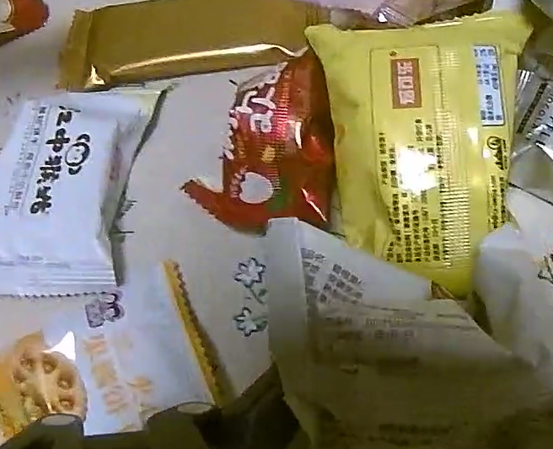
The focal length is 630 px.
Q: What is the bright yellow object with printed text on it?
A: It is a sealed yellow packet.
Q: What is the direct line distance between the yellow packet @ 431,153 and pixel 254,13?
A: Around 104 millimeters
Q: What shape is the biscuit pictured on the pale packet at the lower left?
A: Round
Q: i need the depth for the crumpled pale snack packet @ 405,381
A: Around 117 millimeters
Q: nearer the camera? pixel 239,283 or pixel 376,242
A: Pixel 376,242
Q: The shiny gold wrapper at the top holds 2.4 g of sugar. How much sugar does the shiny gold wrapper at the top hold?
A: 2.4 g
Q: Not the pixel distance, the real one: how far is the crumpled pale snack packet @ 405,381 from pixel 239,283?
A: Around 78 millimeters
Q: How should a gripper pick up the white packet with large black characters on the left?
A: Gently, without crushing the contents.
